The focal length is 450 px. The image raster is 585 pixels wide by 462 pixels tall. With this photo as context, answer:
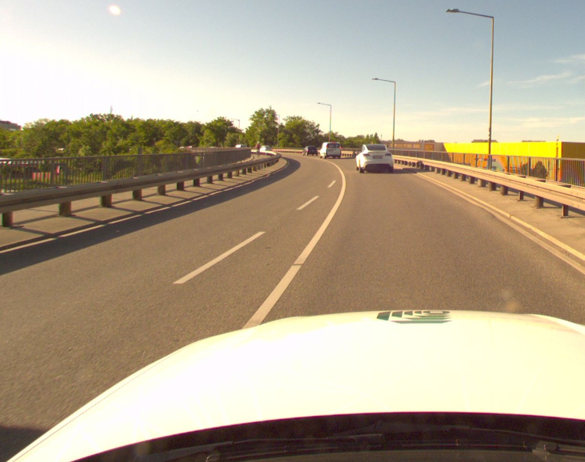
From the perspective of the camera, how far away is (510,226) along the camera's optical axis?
742 centimetres

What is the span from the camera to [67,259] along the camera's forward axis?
7.36 metres

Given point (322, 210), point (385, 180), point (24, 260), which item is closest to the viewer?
point (24, 260)

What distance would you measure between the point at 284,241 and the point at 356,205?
4304 millimetres

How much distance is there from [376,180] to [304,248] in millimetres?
12893

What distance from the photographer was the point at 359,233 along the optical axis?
25.3 ft

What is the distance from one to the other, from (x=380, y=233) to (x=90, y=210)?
708cm

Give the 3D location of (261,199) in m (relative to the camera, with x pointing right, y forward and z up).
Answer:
(-0.83, 13.84, 0.95)

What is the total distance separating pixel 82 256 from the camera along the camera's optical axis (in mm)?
7491

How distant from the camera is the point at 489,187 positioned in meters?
12.9

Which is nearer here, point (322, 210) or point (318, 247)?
point (318, 247)

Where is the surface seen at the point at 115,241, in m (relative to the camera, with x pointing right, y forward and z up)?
(-2.77, 8.49, -0.09)

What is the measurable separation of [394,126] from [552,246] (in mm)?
43408

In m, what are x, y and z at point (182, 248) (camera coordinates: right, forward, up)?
(-1.55, 7.48, -0.21)

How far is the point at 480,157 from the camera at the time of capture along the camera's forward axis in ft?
73.8

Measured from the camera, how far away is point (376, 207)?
34.8 ft

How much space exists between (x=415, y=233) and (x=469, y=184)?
27.6ft

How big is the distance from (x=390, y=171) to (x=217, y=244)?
18.8 meters

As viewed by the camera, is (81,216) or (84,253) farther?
(81,216)

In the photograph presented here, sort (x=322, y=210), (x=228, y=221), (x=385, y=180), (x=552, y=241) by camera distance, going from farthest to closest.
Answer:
(x=385, y=180), (x=322, y=210), (x=228, y=221), (x=552, y=241)

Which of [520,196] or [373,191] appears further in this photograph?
[373,191]

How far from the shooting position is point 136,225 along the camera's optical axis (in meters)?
10.2

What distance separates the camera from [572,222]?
7008 millimetres
